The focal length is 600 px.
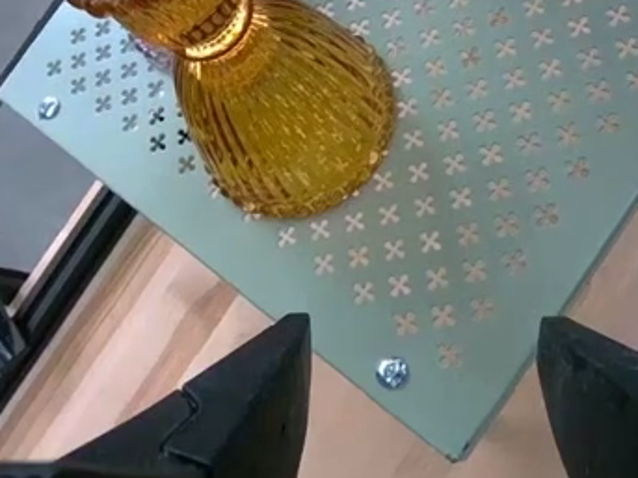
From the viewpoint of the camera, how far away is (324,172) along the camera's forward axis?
18.4 centimetres

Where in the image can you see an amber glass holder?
(276, 95)

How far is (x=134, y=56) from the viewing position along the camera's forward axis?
237mm

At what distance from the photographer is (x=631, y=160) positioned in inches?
6.44

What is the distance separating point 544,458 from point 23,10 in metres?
1.935

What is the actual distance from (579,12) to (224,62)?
0.362ft

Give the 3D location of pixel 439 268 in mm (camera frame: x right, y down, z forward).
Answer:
(36, 9, 176)

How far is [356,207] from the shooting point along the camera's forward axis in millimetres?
191

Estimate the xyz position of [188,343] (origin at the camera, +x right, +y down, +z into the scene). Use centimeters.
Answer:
(-7.7, 6.2, 36.8)

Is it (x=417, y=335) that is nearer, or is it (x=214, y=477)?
(x=214, y=477)

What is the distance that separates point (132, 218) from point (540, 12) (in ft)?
0.969

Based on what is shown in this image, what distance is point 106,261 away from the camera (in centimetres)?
40.1

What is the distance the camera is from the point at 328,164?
0.601ft

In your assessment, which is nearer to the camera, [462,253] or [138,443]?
[138,443]

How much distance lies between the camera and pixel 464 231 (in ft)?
0.579

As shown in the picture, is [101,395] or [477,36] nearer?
[477,36]

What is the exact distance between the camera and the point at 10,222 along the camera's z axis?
161.9 cm
